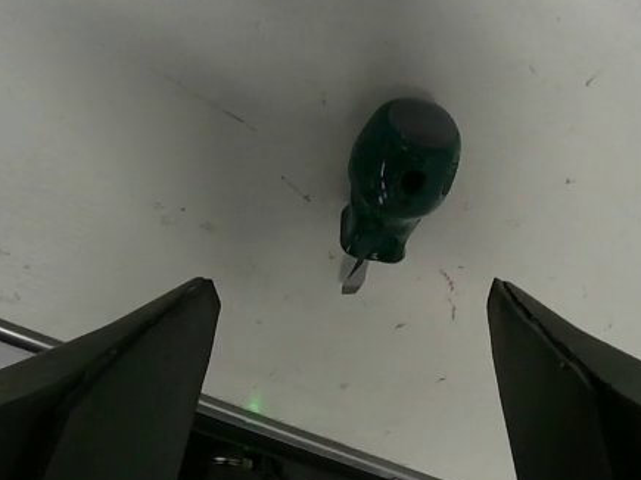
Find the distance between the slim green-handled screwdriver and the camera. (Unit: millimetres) 169 mm
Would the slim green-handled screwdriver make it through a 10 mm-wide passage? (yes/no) no
